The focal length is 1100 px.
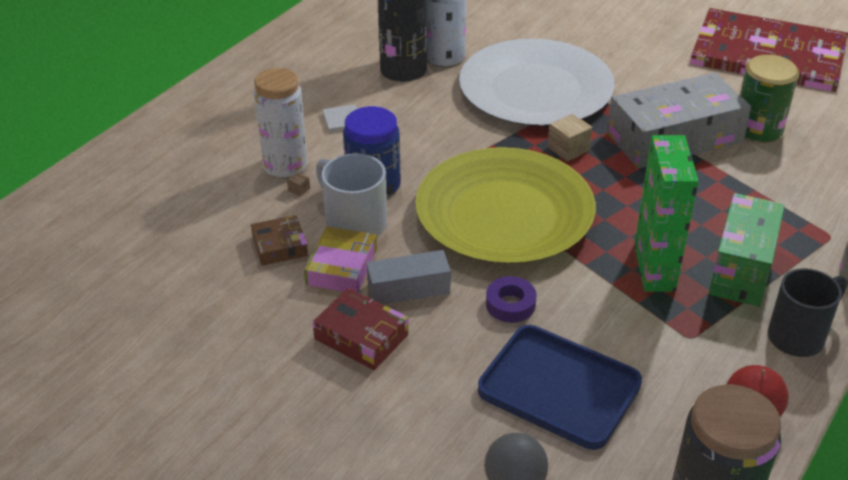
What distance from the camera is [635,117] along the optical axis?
1549 mm

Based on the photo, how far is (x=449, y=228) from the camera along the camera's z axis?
1459 mm

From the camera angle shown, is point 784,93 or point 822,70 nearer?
point 784,93

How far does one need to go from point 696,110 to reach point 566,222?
0.272 meters

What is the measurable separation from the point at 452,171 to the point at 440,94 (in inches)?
8.66

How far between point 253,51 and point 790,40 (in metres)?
0.879

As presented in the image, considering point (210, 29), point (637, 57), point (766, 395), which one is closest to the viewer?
point (766, 395)

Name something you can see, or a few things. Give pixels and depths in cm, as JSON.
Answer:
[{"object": "mug", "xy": [354, 204], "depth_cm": 141.0}, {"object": "cube", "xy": [298, 184], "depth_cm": 151.2}]

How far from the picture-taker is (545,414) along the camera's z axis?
1230mm

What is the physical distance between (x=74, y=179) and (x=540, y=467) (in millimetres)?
820

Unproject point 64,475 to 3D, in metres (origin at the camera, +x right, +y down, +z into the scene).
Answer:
(-0.385, 0.252, 1.175)

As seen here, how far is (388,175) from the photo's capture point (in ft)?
4.897

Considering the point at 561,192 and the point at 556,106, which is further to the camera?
the point at 556,106

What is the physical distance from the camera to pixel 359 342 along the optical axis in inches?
50.18

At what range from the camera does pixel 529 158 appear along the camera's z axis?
1.553 m

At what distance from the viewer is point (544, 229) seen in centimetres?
146.3

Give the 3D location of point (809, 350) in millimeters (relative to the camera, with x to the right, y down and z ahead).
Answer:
(453, 130, 1289)

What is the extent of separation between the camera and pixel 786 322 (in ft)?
4.187
